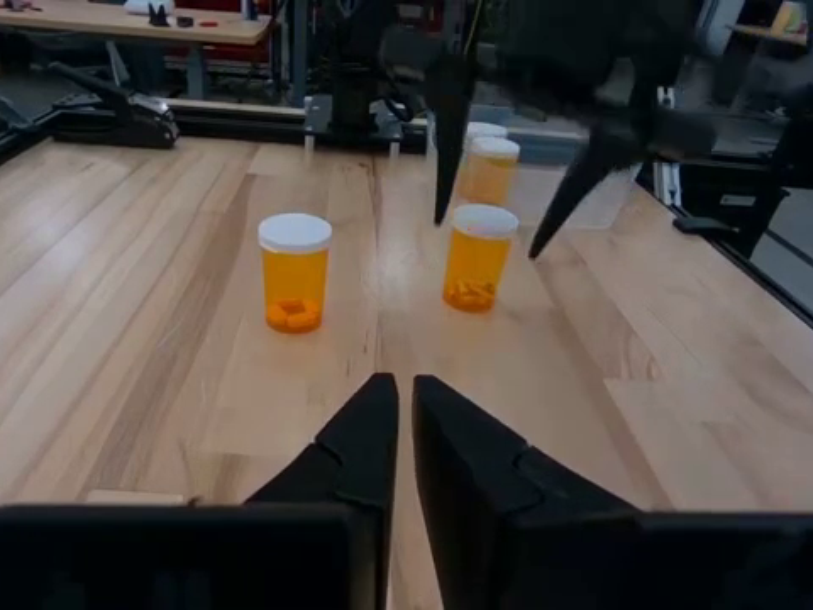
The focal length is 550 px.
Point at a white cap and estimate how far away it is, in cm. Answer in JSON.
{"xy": [293, 234], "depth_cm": 33.9}
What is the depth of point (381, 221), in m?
0.54
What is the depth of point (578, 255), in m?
0.51
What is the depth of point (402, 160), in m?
0.72
